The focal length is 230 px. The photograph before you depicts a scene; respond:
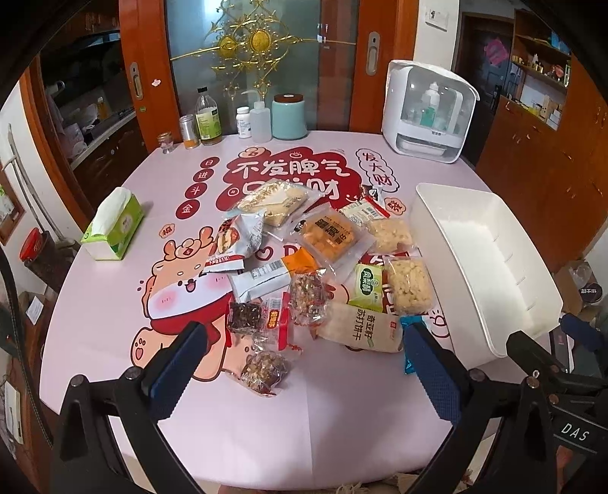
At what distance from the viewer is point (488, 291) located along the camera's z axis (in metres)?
0.327

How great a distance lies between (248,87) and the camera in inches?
23.78

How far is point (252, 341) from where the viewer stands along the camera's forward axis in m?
0.274

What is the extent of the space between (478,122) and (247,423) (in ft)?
11.235

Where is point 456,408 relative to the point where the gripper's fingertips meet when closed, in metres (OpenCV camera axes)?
(0.051, 0.015, -0.078)

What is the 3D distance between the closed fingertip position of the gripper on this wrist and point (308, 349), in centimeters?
17.2

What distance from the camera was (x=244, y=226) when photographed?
35.1 centimetres

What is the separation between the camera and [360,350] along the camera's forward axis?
0.918 feet

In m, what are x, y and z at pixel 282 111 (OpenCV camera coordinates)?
(-0.056, -0.422, 0.579)

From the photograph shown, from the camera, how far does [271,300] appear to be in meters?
0.316

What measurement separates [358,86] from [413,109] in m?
0.219

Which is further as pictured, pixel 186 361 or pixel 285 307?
pixel 285 307

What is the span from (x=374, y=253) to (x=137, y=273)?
42.0cm

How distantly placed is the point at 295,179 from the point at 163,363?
0.493 m

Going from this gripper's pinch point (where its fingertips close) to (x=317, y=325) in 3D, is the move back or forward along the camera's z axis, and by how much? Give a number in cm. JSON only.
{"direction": "forward", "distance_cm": 15.8}

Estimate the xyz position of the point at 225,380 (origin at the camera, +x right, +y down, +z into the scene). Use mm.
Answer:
(-96, 153, 252)

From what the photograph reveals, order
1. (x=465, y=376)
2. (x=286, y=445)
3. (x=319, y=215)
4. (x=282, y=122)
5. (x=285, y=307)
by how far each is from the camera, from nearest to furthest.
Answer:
(x=465, y=376) → (x=286, y=445) → (x=285, y=307) → (x=319, y=215) → (x=282, y=122)

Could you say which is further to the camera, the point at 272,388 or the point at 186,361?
the point at 272,388

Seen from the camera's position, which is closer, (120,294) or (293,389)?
(293,389)

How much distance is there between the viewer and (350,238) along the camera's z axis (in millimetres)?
349

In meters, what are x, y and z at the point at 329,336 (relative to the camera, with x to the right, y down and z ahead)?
(0.033, 0.098, 0.278)

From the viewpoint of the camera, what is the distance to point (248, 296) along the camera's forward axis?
0.316 meters

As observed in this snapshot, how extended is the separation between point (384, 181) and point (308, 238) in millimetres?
298

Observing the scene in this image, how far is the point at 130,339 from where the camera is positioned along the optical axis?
10.62 inches

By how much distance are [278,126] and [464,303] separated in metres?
0.653

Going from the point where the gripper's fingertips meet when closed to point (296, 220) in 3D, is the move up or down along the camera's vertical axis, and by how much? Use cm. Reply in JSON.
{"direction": "up", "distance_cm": 9.4}

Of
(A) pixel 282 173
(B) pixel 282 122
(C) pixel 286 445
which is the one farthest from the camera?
(B) pixel 282 122
